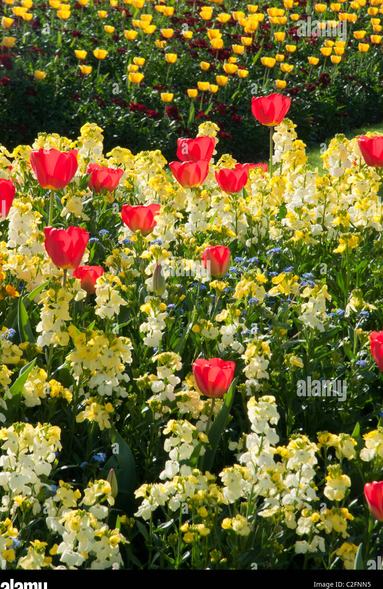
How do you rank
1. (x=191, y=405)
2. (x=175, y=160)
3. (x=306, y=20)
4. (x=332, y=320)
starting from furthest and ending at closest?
(x=306, y=20)
(x=175, y=160)
(x=332, y=320)
(x=191, y=405)

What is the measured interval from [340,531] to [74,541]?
75 cm

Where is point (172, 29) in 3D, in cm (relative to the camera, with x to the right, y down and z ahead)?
(-23, -312, 1587)

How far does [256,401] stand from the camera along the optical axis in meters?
4.99

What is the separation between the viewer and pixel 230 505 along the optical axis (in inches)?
174

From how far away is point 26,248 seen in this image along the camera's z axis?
19.0 ft

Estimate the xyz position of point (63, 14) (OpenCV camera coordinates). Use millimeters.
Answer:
(-1523, -3350, 16062)

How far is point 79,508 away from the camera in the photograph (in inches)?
153

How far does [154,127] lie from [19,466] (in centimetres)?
1096

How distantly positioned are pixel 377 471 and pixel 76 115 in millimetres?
10729

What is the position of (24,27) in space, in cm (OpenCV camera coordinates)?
(-209, -334, 1683)

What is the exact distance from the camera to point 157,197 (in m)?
7.13

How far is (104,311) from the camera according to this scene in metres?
4.88

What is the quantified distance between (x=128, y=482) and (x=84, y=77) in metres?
11.4

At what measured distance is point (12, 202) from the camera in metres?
5.95

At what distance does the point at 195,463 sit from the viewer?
4.28 metres

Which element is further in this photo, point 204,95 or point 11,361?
point 204,95

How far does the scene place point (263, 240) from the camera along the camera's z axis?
7.24 meters

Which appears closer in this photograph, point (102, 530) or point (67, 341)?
point (102, 530)

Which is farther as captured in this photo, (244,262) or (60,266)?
(244,262)

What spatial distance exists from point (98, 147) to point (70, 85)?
23.4 feet

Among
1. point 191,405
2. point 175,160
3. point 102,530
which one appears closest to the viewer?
point 102,530
